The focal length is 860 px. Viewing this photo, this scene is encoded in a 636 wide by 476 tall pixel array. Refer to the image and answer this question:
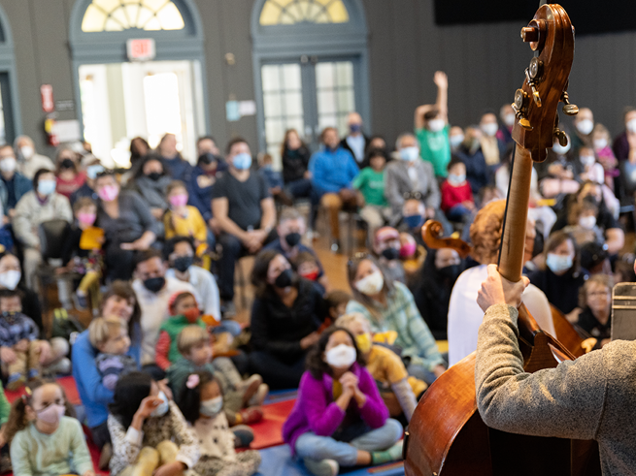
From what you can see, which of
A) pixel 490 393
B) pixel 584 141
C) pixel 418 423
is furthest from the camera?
pixel 584 141

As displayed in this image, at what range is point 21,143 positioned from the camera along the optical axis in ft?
30.8

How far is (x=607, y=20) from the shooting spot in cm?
1252

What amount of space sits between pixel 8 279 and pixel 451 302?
12.5 feet

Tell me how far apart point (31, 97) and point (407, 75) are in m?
5.49

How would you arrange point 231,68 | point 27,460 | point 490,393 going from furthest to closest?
point 231,68, point 27,460, point 490,393

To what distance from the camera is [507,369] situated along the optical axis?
154 cm

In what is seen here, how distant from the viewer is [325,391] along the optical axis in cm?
427

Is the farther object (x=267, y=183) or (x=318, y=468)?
(x=267, y=183)

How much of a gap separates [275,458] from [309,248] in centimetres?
231

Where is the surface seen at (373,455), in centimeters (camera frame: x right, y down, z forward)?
(28, 109, 428)

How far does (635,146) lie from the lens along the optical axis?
31.6 feet

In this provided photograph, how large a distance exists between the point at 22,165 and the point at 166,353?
5.24m

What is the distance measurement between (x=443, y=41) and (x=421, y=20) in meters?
0.49

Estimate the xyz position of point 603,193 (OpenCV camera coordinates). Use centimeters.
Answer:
(257, -40, 768)

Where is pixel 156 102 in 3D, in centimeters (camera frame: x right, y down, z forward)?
(-231, -195, 1239)

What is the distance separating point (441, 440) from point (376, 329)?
10.8 feet

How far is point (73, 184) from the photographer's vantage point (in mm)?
8053

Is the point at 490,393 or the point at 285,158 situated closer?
the point at 490,393

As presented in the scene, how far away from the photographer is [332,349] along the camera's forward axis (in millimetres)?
4160

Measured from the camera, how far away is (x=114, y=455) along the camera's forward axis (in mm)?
3924

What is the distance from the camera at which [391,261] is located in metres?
6.06
